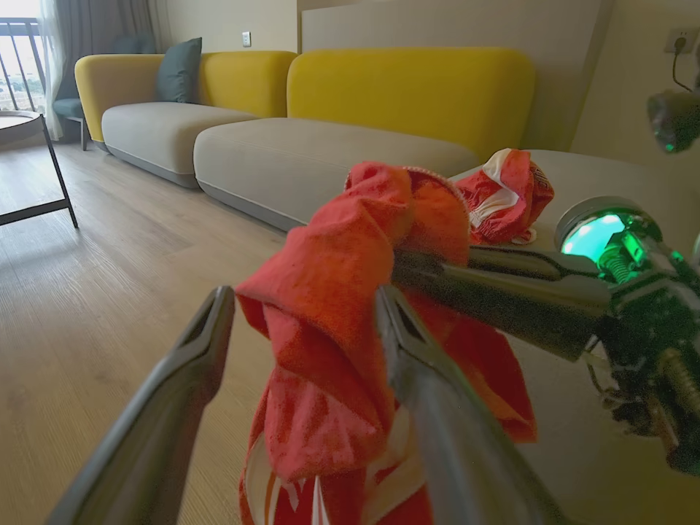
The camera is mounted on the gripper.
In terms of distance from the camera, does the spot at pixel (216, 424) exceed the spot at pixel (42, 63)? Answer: no
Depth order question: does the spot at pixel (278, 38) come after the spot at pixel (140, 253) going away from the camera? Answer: yes
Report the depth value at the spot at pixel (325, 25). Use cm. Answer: 180 centimeters
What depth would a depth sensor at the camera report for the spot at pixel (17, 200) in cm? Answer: 152 centimeters
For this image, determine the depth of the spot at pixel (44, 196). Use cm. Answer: 158 centimeters
